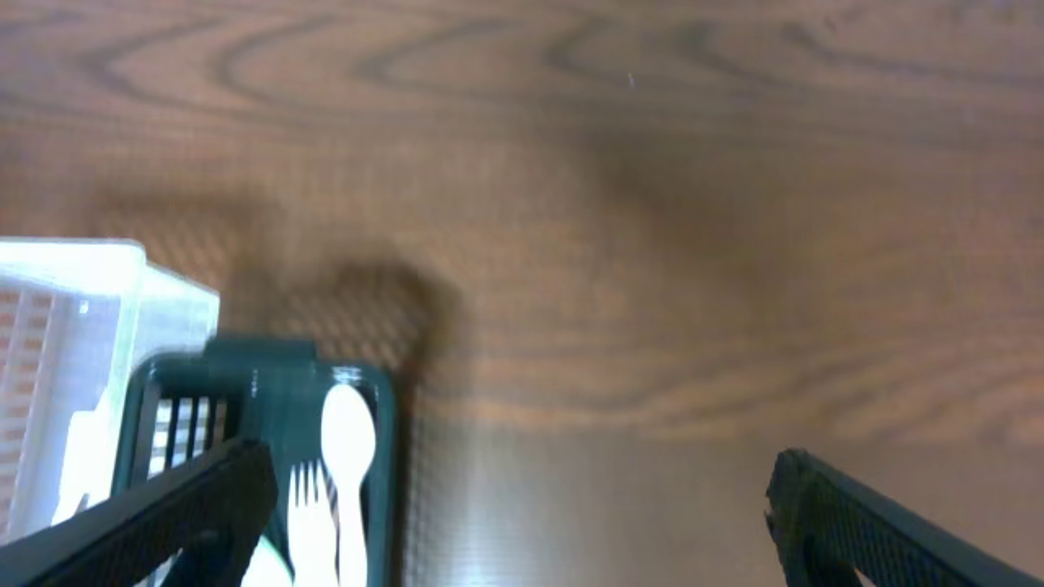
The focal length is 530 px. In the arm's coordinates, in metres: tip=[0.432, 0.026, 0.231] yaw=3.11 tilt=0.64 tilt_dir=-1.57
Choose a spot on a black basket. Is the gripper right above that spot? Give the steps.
Black basket: pixel (245, 390)
Where the gripper would land: (526, 429)
Gap right in the image: about -0.173 m
Gap up in the image: about 0.023 m
Image right, in the arm's axes = (cos(yaw), sin(yaw)) = (cos(3.11), sin(3.11)) = (-1.000, 0.032)
Image up, in the arm's axes = (-sin(yaw), cos(yaw)) = (-0.032, -1.000)
Move = gap right * image right + gap up * image up = -0.173 * (-1.000, 0.032) + 0.023 * (-0.032, -1.000) = (0.172, -0.029) m
Goal = tip + move = (0.432, 0.026) + (0.172, -0.029) = (0.604, -0.003) m
Length of the move = sqrt(0.172^2 + (-0.029)^2) = 0.174 m
Lined up (within 0.02 m)? 0.174 >= 0.02, so no
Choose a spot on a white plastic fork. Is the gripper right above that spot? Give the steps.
White plastic fork: pixel (310, 519)
Where the gripper would land: (526, 429)
Gap right in the image: about -0.122 m
Gap up in the image: about -0.050 m
Image right, in the arm's axes = (cos(yaw), sin(yaw)) = (cos(3.11), sin(3.11)) = (-1.000, 0.032)
Image up, in the arm's axes = (-sin(yaw), cos(yaw)) = (-0.032, -1.000)
Move = gap right * image right + gap up * image up = -0.122 * (-1.000, 0.032) + (-0.050) * (-0.032, -1.000) = (0.124, 0.046) m
Goal = tip + move = (0.432, 0.026) + (0.124, 0.046) = (0.556, 0.072) m
Length of the move = sqrt(0.124^2 + 0.046^2) = 0.132 m
Lined up (within 0.02 m)? 0.132 >= 0.02, so no
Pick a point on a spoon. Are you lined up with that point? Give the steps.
Spoon: pixel (349, 434)
Where the gripper would land: (526, 429)
Gap right in the image: about -0.104 m
Gap up in the image: about -0.003 m
Image right, in the arm's axes = (cos(yaw), sin(yaw)) = (cos(3.11), sin(3.11)) = (-1.000, 0.032)
Image up, in the arm's axes = (-sin(yaw), cos(yaw)) = (-0.032, -1.000)
Move = gap right * image right + gap up * image up = -0.104 * (-1.000, 0.032) + (-0.003) * (-0.032, -1.000) = (0.104, 0.000) m
Goal = tip + move = (0.432, 0.026) + (0.104, 0.000) = (0.536, 0.026) m
Length of the move = sqrt(0.104^2 + 0.000^2) = 0.104 m
Lined up (within 0.02 m)? 0.104 >= 0.02, so no
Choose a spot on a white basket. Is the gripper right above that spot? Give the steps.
White basket: pixel (100, 310)
Where the gripper would land: (526, 429)
Gap right in the image: about -0.278 m
Gap up in the image: about 0.072 m
Image right, in the arm's axes = (cos(yaw), sin(yaw)) = (cos(3.11), sin(3.11)) = (-1.000, 0.032)
Image up, in the arm's axes = (-sin(yaw), cos(yaw)) = (-0.032, -1.000)
Move = gap right * image right + gap up * image up = -0.278 * (-1.000, 0.032) + 0.072 * (-0.032, -1.000) = (0.276, -0.081) m
Goal = tip + move = (0.432, 0.026) + (0.276, -0.081) = (0.708, -0.055) m
Length of the move = sqrt(0.276^2 + (-0.081)^2) = 0.288 m
Lined up (within 0.02 m)? 0.288 >= 0.02, so no
